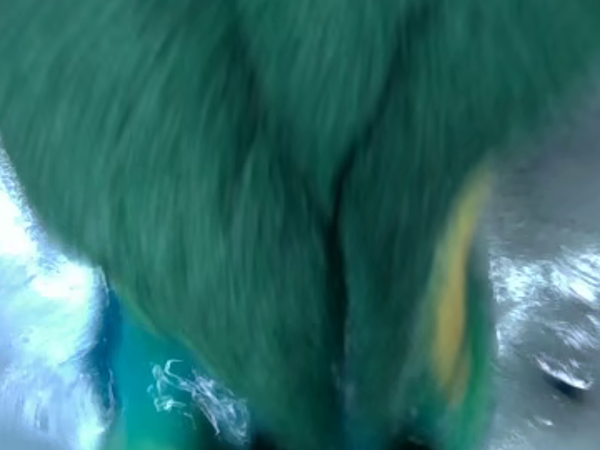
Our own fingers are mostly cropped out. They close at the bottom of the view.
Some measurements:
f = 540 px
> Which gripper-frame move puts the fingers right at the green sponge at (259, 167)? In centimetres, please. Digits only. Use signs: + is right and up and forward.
[-1.2, 4.7, 0.8]
